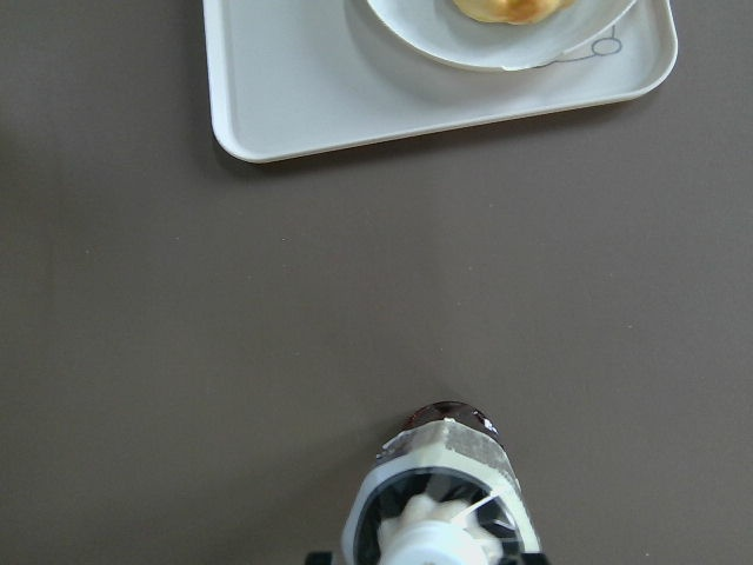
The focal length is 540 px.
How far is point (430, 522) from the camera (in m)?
0.148
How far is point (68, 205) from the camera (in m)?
0.402
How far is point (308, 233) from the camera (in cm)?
37.2
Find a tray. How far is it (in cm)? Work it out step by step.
Position in the image: (310, 77)
Edges: (210, 81), (662, 81)
Size in pixels = 662 - 210 = 452 px
True size ≈ 30.3 cm
Depth = focal length · true size / size in pixels = 540 · 30.3 / 452 = 36.2 cm
